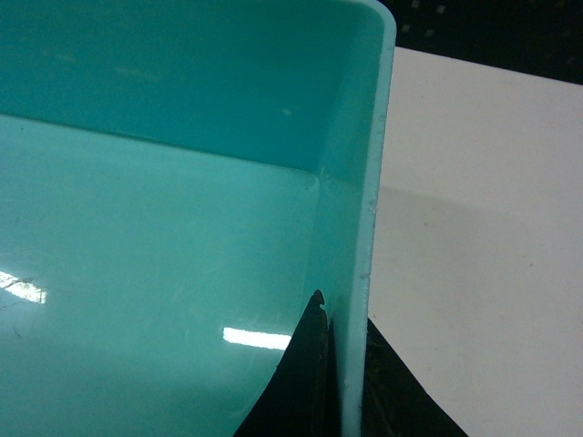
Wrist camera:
* **nearer item, the white tabletop located at (482, 227) vs the point at (368, 141):** the point at (368, 141)
* **estimated depth of the point at (356, 414):** 7 cm
* **distance from camera to the point at (262, 257):** 18 cm
* **the point at (521, 175) ↔ the point at (368, 141) distance:** 18 cm
